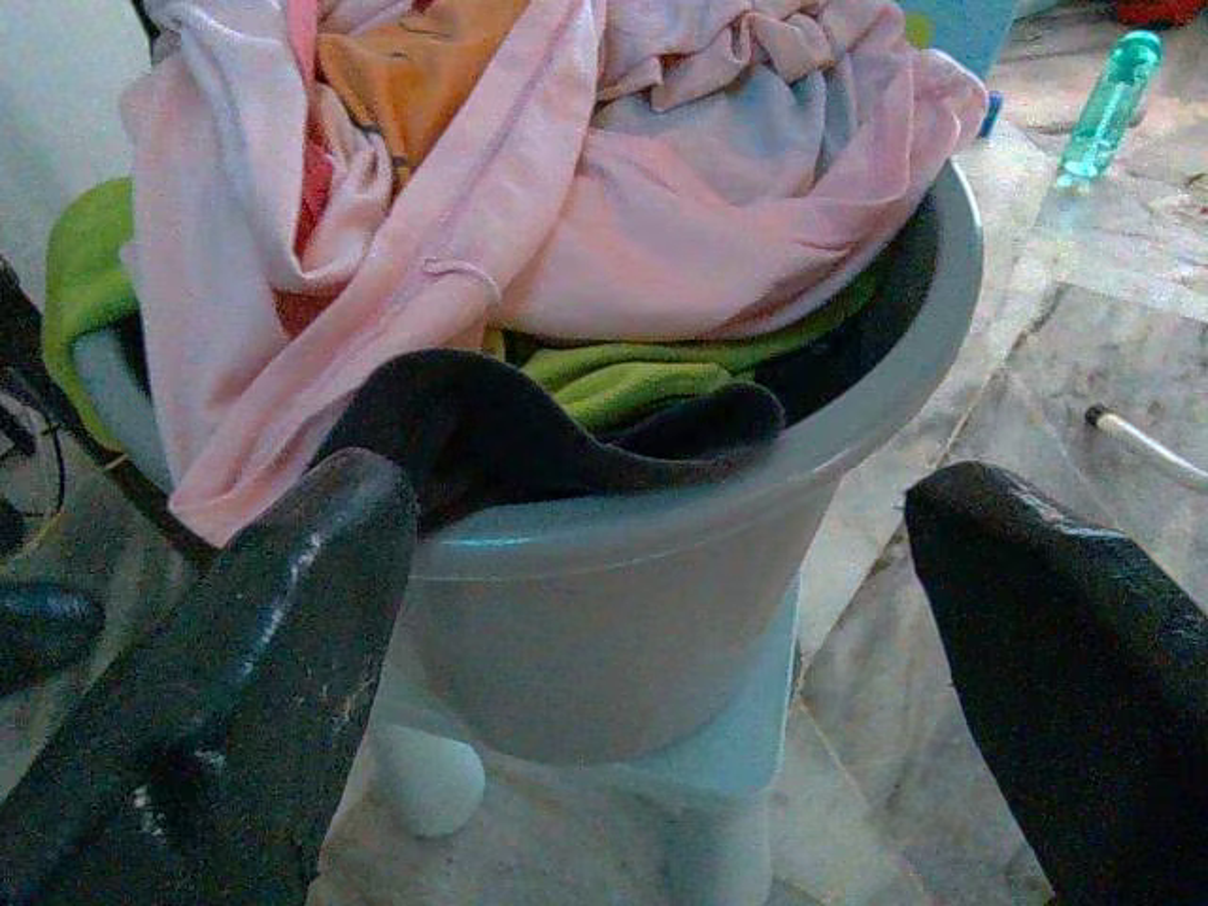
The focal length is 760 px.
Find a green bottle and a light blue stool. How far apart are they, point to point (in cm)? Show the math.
Green bottle: at (1107, 106), depth ≈ 112.2 cm
Light blue stool: at (748, 755), depth ≈ 41.8 cm
Gap across the image ≈ 95.5 cm
Depth gap = 112.2 - 41.8 = 70.4 cm
Total distance = sqrt(gap across the image^2 + depth gap^2) = sqrt(95.5^2 + 70.4^2) = 118.6 cm
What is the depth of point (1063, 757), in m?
0.07
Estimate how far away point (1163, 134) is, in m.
1.26
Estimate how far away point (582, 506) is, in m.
0.17
